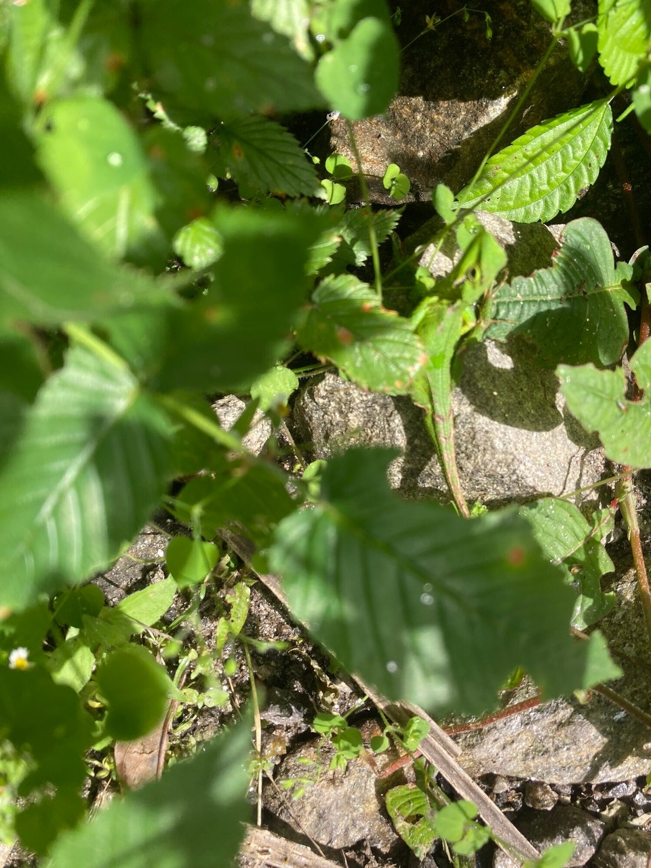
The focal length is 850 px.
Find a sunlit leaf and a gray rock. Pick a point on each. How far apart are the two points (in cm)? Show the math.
Sunlit leaf: at (426, 593), depth: about 22.3 cm
Gray rock: at (487, 430), depth: about 37.3 cm
Gap in the image plane: about 6.2 cm
Depth gap = 37.3 - 22.3 = 15.0 cm
Total distance = sqrt(gap in the image plane^2 + depth gap^2) = sqrt(6.2^2 + 15.0^2) = 16.2 cm
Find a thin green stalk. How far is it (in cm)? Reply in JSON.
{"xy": [368, 205], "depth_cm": 29.7}
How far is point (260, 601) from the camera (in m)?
0.398
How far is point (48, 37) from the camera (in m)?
0.220
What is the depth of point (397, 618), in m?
0.224
